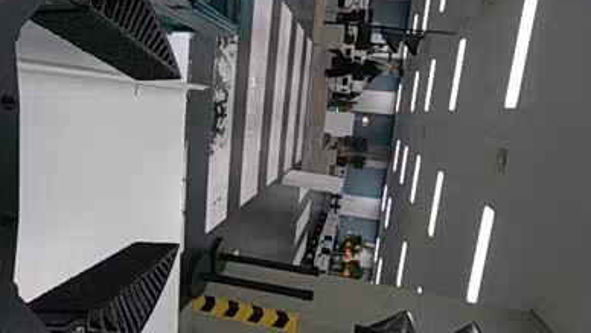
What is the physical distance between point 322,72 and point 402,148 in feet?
17.75

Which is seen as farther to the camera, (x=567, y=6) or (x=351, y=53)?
(x=351, y=53)

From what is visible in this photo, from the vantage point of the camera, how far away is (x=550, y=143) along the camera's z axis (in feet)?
9.26

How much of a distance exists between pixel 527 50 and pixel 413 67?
809.7 centimetres

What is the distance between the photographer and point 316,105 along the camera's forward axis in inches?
280.58

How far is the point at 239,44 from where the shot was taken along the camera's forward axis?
274.2cm

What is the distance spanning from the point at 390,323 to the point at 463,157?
13.258ft

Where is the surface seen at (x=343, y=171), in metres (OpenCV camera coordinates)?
(2.134, 0.199, 14.748)

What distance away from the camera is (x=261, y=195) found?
4.03 metres

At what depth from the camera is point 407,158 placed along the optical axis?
1010.3 cm

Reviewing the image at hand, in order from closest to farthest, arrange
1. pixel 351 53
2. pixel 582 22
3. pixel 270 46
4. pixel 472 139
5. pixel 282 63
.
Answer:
pixel 582 22 → pixel 270 46 → pixel 282 63 → pixel 472 139 → pixel 351 53

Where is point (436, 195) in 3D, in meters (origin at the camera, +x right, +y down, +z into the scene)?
(2.662, 0.547, 6.236)

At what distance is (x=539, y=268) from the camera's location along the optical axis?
2742 mm

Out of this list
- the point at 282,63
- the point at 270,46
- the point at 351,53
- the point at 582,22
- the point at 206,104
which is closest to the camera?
the point at 206,104

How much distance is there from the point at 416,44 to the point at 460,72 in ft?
3.06

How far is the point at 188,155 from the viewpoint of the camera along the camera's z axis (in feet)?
7.09

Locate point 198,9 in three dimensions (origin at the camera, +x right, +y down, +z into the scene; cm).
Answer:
(-9.6, -15.5, 32.3)

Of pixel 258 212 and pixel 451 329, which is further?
pixel 258 212

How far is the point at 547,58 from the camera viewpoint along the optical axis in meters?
3.02

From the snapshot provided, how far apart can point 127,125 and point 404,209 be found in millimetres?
9740

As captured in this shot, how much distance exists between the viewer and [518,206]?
10.562 ft

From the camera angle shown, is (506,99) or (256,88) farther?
(506,99)

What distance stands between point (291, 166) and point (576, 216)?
3.92m
